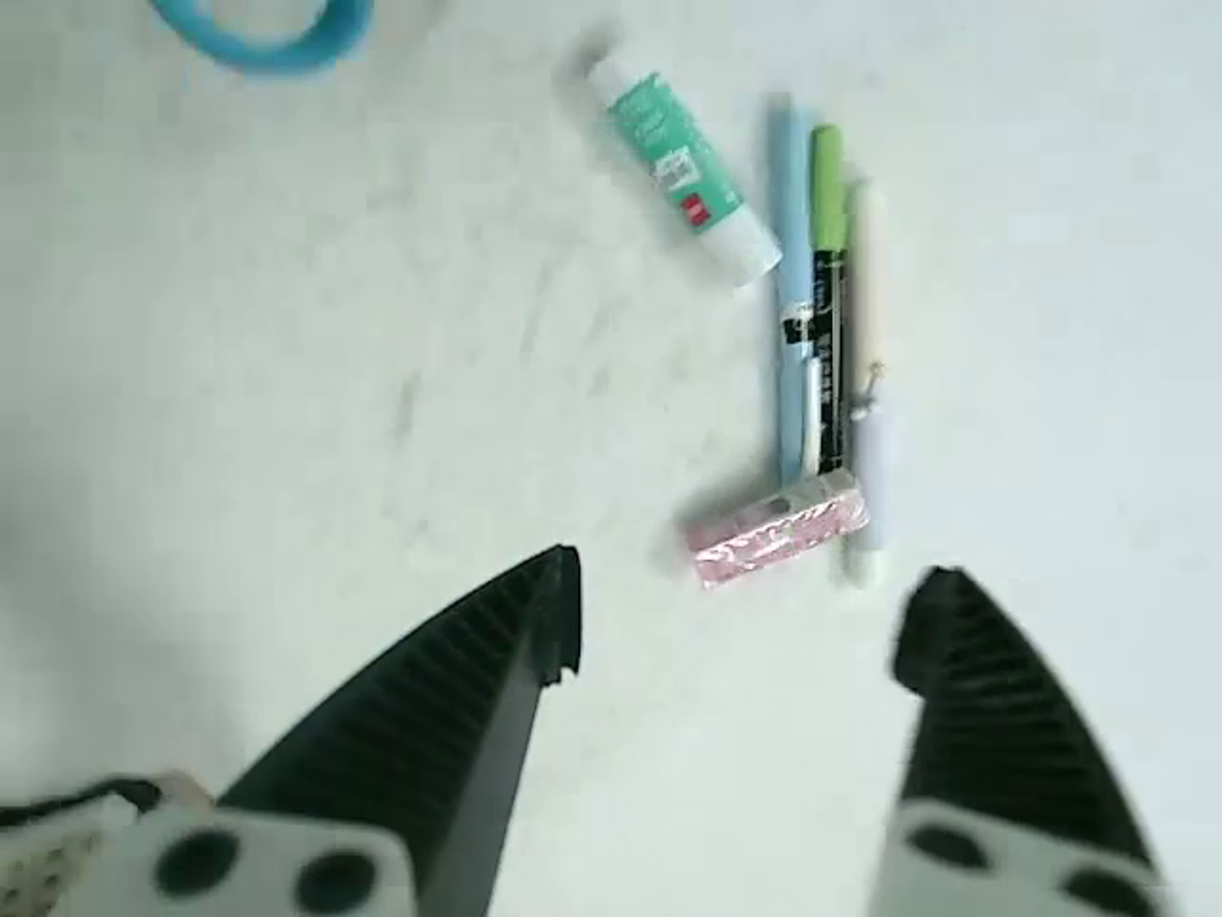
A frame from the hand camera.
Which thirds line would the pink eraser have to cross the centre of the frame to reach: left or right?
left
After applying np.flipud to the image, which would appear lower, the blue pen near (791, 125) or the pink eraser?
the blue pen
Someone directly behind the camera, looking where it looks, wants to face the green pen near (829, 220). Should they turn right or left?
right
